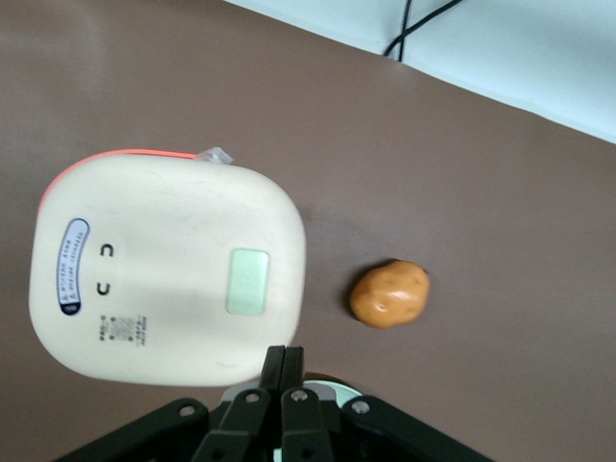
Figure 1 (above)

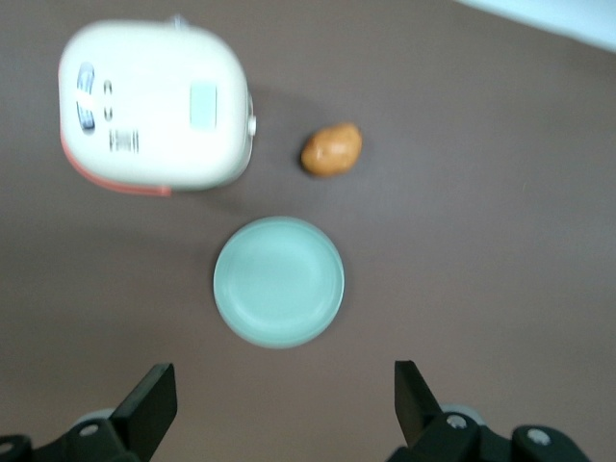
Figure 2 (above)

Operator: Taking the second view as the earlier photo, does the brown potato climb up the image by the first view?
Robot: no
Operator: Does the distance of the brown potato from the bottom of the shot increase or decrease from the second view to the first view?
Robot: decrease
